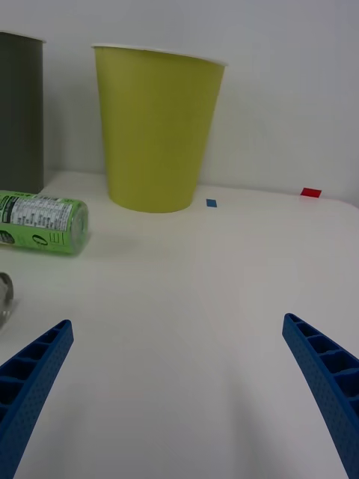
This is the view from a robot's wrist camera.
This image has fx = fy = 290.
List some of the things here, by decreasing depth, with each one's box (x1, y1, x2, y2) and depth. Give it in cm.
red square sticker: [301, 188, 322, 198], 66.4 cm
blue square sticker: [206, 199, 217, 207], 55.6 cm
yellow paper cup: [93, 44, 225, 213], 39.7 cm
dark gray cup: [0, 31, 43, 193], 38.8 cm
green bottle: [0, 191, 88, 254], 31.8 cm

